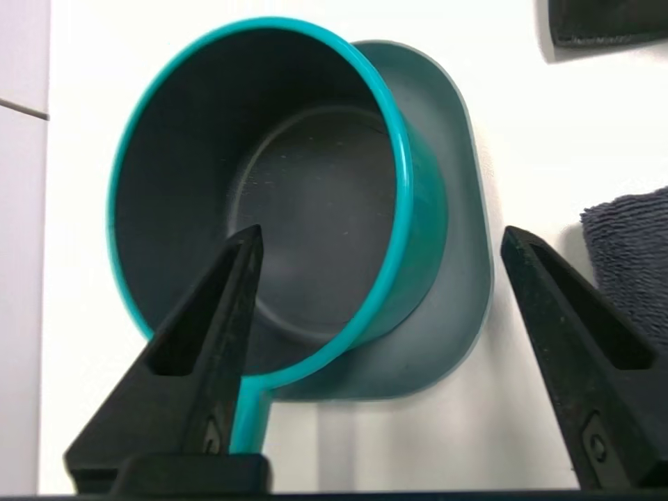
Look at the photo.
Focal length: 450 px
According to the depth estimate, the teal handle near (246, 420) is 5.3 in from the camera.
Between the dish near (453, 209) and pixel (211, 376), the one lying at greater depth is the dish near (453, 209).
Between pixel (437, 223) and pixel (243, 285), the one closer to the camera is pixel (243, 285).
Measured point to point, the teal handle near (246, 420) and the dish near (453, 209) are 4.0 in apart.
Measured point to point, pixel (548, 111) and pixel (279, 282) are 5.1 in apart.
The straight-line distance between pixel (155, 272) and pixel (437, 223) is 4.3 in.
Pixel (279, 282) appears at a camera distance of 7.9 in.
